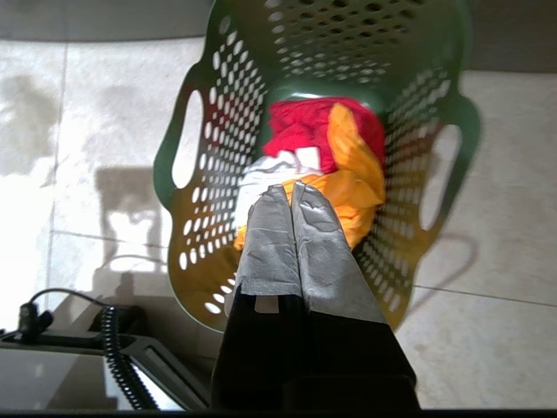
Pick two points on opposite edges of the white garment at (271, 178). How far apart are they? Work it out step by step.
True span ≈ 15.3 cm
Endpoints: (236, 202), (318, 149)
Span in the image = √((318 − 236)² + (202 − 149)²) = 98 px
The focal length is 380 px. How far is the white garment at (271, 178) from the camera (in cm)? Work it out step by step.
Distance = focal length × true span / span in the image = 380 × 15.3 / 98 = 59.3 cm
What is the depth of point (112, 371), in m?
0.47
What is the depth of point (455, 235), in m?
0.65
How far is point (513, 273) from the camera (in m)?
0.64
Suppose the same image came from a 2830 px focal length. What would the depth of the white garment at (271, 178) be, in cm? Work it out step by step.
Distance = focal length × true span / span in the image = 2830 × 15.3 / 98 = 441.8 cm
